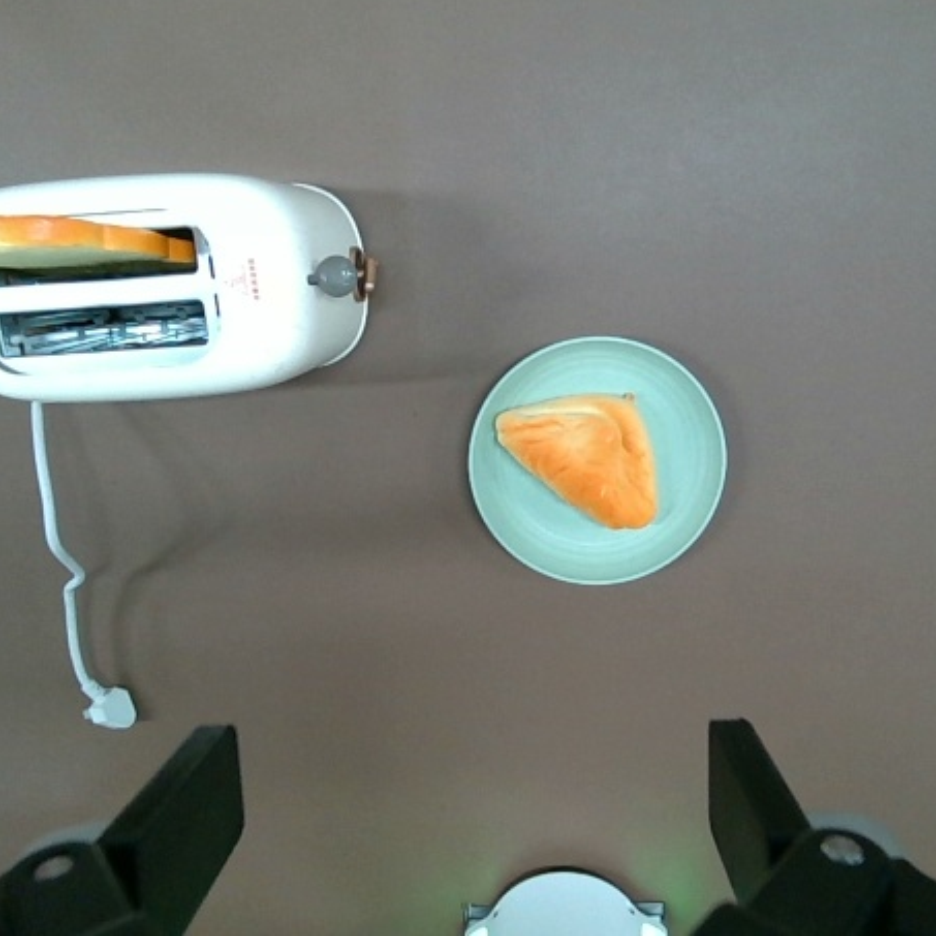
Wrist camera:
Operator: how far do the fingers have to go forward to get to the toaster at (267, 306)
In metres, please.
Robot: approx. 0.316 m
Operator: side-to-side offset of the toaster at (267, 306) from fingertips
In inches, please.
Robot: 5.7 in left
